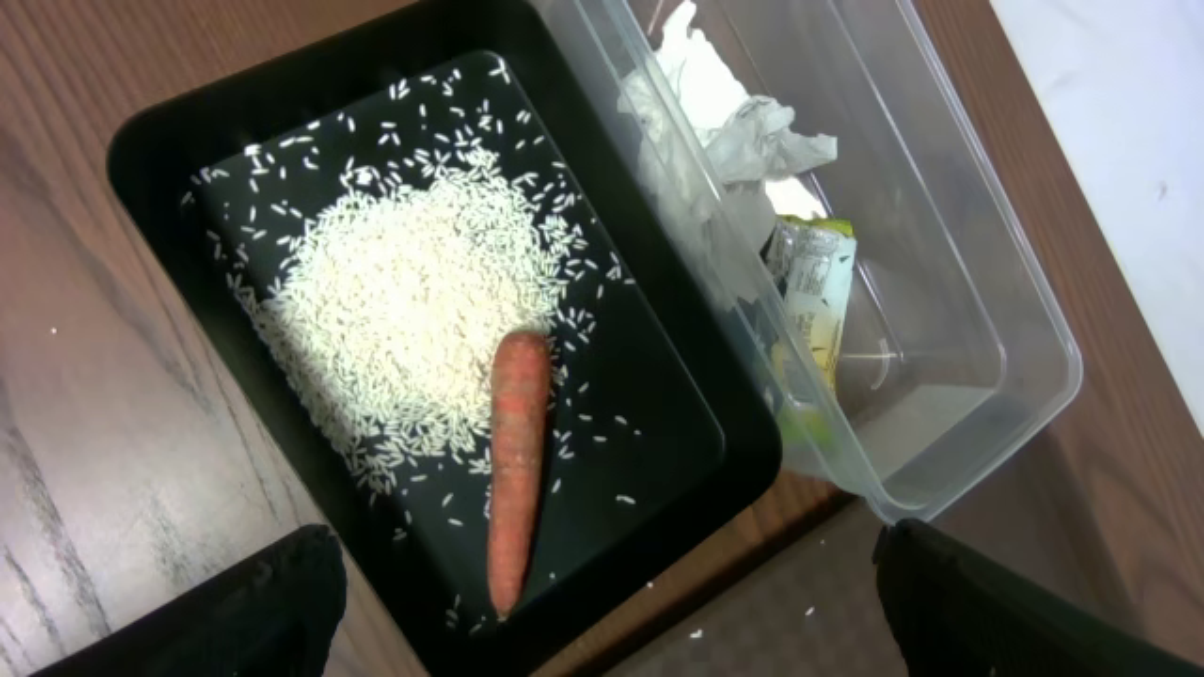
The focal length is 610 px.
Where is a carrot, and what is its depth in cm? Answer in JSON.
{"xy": [520, 384], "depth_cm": 27.3}
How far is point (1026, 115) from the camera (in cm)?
41.4
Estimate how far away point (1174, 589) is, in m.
0.41
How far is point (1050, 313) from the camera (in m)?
0.28
